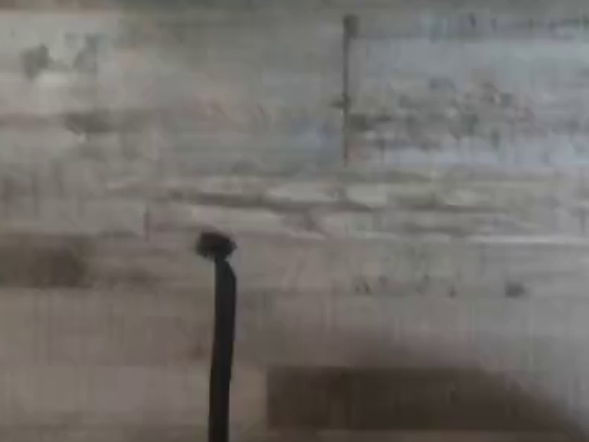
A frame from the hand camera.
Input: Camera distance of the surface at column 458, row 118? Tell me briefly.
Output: The depth is 84.0 centimeters.
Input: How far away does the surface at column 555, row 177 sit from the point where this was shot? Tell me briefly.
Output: 82.8 centimeters, roughly.
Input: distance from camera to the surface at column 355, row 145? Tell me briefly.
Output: It's about 85.0 centimeters away.
